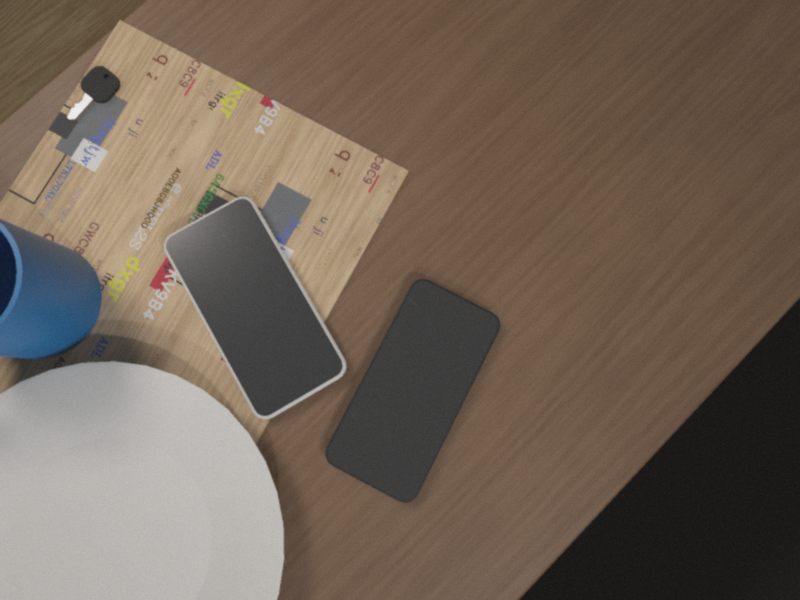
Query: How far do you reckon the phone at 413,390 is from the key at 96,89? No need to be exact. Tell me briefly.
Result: Looks like 13 inches.
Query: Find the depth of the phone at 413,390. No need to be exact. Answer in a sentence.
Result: The camera is 17 inches from the phone at 413,390.
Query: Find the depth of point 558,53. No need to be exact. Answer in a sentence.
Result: I'd say 19 inches.
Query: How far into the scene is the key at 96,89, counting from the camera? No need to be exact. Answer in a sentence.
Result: It's 18 inches away.
